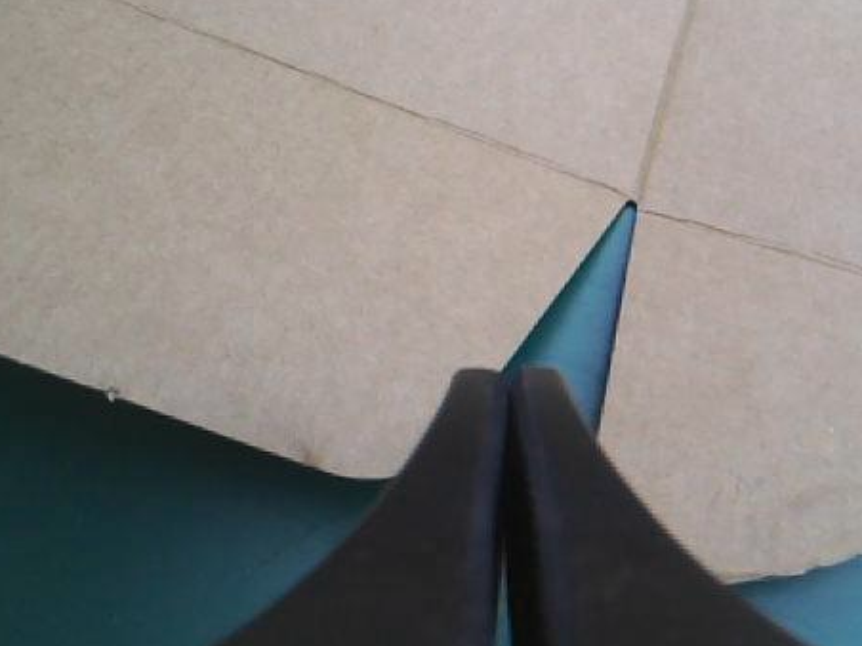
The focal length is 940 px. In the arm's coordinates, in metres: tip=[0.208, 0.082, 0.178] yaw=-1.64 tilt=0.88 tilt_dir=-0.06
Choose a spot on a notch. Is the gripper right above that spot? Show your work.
Notch: at (584, 290)
Spot straight below the gripper: (500, 556)
Error right in the picture ~ 0.021 m
Error up in the picture ~ 0.063 m
Picture right, in the arm's axes = (cos(yaw), sin(yaw)) = (cos(-1.64), sin(-1.64)) = (-0.069, -0.998)
Picture up, in the arm's axes = (-sin(yaw), cos(yaw)) = (0.998, -0.069)
Move = error right * picture right + error up * picture up = 0.021 * (-0.069, -0.998) + 0.063 * (0.998, -0.069) = (0.061, -0.025) m
Goal = tip + move = (0.208, 0.082) + (0.061, -0.025) = (0.269, 0.057) m
Distance to move = sqrt(0.061**2 + (-0.025)**2) = 0.066 m
Lined up (within 0.02 m)? 0.066 >= 0.02, so no
